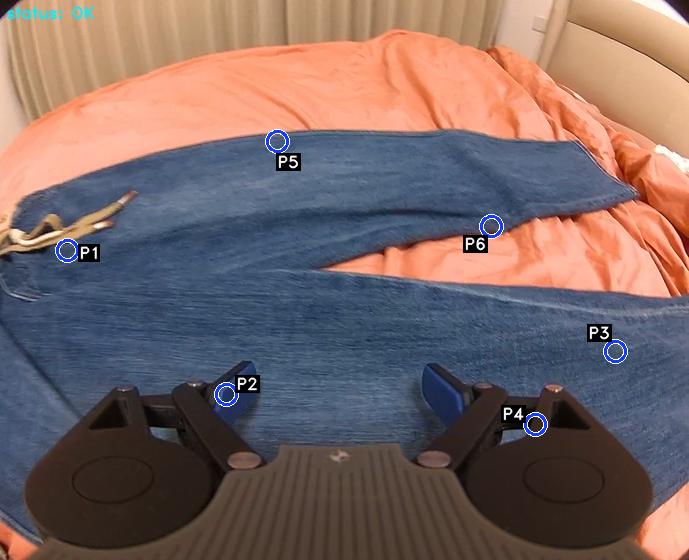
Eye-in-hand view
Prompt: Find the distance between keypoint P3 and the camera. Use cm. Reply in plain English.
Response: 17.0 centimeters from the camera.

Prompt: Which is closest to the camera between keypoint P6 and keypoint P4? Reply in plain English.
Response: That would be keypoint P4.

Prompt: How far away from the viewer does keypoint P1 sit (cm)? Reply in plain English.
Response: Close to 23.8 centimeters.

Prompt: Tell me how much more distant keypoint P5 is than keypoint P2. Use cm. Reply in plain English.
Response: Estimated 24.5 centimeters.

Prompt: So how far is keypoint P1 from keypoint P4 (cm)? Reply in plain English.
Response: approx 38.2 centimeters

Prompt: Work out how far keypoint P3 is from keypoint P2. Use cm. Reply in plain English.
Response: That's roughly 25.0 centimeters.

